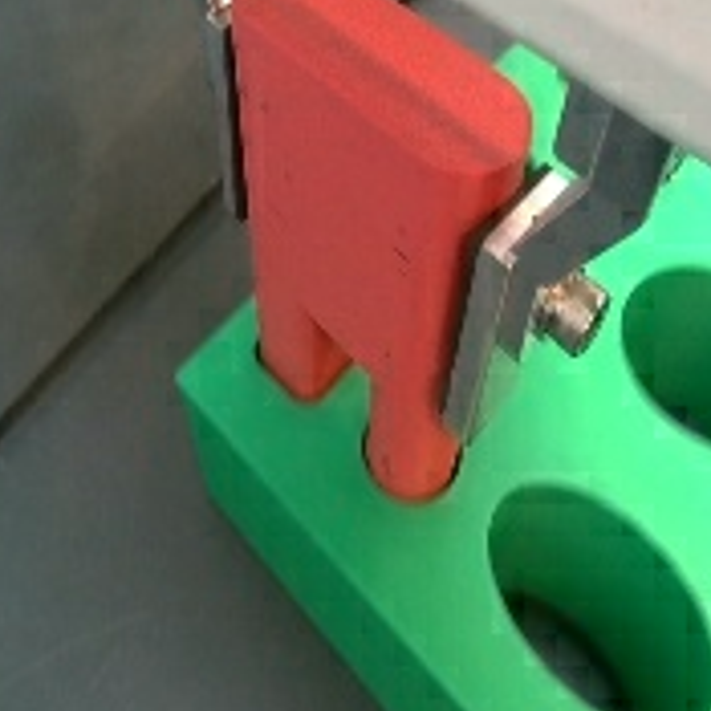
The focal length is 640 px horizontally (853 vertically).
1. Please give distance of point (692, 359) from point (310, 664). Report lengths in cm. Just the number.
14.9
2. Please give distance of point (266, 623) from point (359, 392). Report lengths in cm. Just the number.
6.6
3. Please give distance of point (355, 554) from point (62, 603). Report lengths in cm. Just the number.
11.0
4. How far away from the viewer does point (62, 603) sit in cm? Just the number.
20.1
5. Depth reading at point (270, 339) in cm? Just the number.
18.0
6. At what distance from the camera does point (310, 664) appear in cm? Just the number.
19.2
